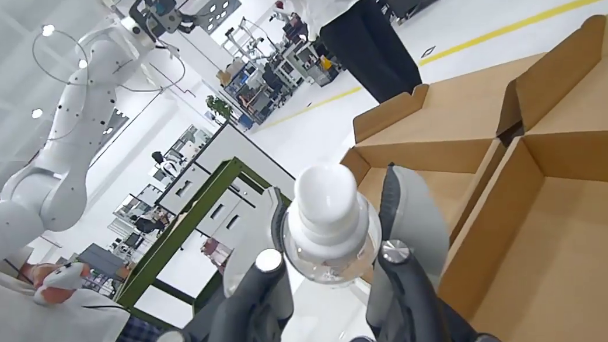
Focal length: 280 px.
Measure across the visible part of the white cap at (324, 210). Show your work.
True size ≈ 3.3 cm
Opposite edges: (306, 169), (345, 258)
Apparent size = √((345 - 306)² + (258 - 169)²) = 97 px
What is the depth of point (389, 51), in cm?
135.9
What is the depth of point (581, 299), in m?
0.22
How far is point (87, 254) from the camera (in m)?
4.72
